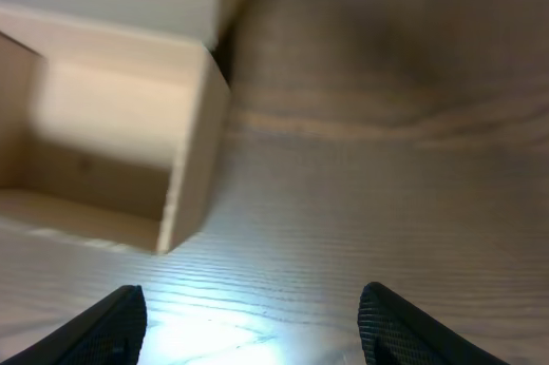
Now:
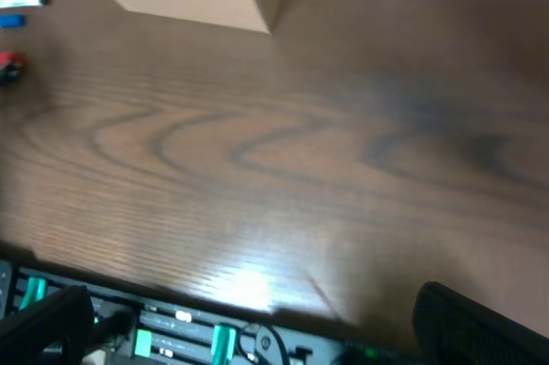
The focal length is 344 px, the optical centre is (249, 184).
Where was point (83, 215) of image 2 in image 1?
out of view
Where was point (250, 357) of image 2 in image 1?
out of view
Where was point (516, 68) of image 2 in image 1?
[461, 281]
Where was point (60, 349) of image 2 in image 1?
on the gripper
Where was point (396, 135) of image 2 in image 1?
[347, 351]
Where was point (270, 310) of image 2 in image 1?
out of view
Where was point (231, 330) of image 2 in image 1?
out of view
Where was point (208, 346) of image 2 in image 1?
out of view
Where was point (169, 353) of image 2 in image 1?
out of view
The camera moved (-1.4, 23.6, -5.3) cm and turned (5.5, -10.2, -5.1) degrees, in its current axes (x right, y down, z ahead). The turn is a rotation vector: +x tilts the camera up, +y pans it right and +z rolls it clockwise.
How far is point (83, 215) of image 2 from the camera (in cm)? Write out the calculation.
Match in image 1: out of view, so can't triangulate
Depth by eye ≈ 41.0 cm
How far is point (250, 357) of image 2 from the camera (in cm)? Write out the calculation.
Match in image 1: out of view, so can't triangulate
Depth by eye ≈ 31.9 cm
